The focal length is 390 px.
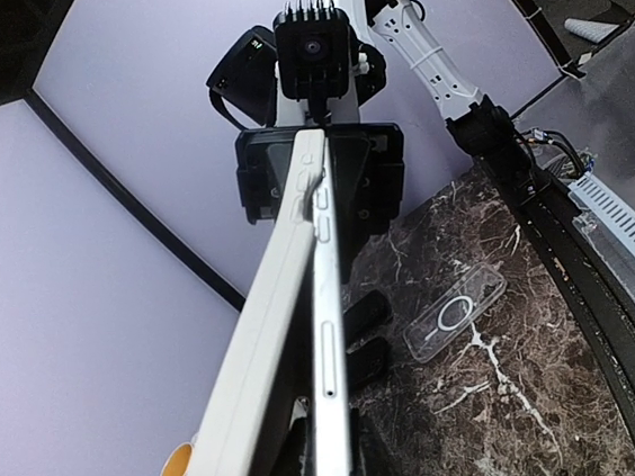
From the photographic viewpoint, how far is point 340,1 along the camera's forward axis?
1.226 ft

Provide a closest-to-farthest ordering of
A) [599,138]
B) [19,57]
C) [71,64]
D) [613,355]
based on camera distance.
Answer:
[613,355], [599,138], [71,64], [19,57]

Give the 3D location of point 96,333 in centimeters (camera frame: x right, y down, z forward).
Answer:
(-46.4, 20.3, 70.5)

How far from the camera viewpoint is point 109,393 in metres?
0.65

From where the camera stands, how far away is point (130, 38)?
750mm

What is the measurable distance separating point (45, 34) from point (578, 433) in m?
3.36

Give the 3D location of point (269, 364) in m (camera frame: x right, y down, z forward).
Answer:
(-0.010, 0.025, 0.075)

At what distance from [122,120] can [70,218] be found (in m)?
0.28

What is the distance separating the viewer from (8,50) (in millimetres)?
1888

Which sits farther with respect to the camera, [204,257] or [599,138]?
[204,257]

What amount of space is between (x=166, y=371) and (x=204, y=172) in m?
0.48

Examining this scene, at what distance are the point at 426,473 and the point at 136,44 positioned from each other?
96.8 centimetres

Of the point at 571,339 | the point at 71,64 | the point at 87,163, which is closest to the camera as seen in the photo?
the point at 571,339

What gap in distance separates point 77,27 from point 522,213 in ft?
3.47

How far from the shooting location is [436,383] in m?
0.41

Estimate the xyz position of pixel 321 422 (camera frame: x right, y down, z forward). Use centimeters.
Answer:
(0.1, 3.6, 7.0)

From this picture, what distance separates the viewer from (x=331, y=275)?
0.320 feet

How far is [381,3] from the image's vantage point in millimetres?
469

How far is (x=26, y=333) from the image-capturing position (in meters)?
0.58

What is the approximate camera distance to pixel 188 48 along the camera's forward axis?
754 millimetres

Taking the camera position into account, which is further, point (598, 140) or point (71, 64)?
point (71, 64)

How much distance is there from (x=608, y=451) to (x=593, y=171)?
0.37 meters

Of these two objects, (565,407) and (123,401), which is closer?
(565,407)
